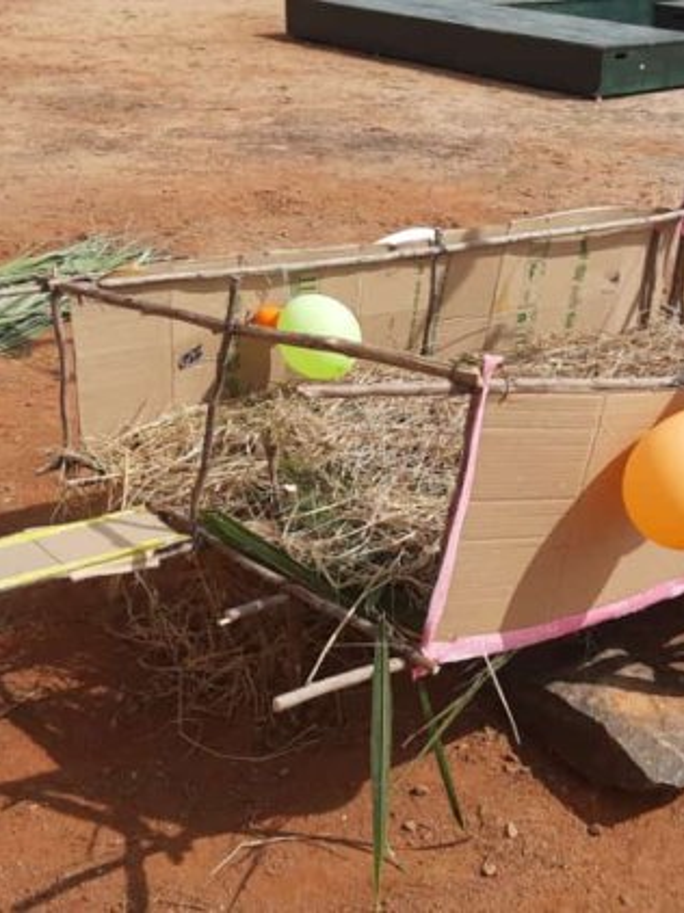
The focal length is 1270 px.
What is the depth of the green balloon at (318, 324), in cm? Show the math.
Edges: (318, 292), (318, 381)
Physical span ≈ 30.1 cm
Apparent span = 381 − 292 = 89 px
Distance from the camera = focal length × physical span ÷ apparent span = 1270 × 30.1 ÷ 89 = 429.5 cm
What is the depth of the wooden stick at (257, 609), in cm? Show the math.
Edges: (216, 622), (286, 594)
Physical span ≈ 19.8 cm
Apparent span = √((286 − 216)² + (622 − 594)²) = 75 px
Distance from the camera = focal length × physical span ÷ apparent span = 1270 × 19.8 ÷ 75 = 335.3 cm
